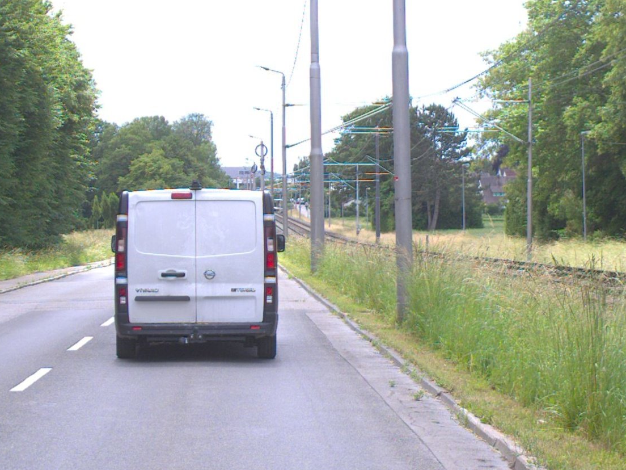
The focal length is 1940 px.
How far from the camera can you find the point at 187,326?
823 inches

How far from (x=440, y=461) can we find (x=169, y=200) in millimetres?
8735

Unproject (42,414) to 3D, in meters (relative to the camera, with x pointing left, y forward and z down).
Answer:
(2.14, 15.33, 1.41)

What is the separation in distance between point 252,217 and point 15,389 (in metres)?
4.18

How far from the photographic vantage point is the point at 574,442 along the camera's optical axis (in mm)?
12918

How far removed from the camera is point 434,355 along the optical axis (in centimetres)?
2163

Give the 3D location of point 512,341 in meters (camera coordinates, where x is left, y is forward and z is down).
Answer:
(-1.90, 18.60, 1.02)

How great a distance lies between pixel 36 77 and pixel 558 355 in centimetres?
6270

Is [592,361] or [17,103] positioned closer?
[592,361]

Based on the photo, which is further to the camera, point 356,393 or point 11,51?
point 11,51

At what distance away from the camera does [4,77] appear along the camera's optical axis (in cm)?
6893

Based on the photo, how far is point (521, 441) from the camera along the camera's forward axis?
13.3m

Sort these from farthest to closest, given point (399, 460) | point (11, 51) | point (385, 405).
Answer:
point (11, 51) > point (385, 405) > point (399, 460)

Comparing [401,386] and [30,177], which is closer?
[401,386]

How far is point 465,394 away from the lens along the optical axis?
1739cm

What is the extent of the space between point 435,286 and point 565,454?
42.6ft

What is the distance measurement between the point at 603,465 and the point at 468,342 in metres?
9.36

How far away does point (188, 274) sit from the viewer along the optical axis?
20878 mm

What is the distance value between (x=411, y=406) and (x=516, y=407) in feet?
4.36

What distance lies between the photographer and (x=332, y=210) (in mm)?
56611

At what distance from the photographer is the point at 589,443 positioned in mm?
12899

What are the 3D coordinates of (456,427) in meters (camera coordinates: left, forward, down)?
(-1.10, 14.92, 1.46)

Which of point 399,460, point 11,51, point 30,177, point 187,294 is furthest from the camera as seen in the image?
point 30,177
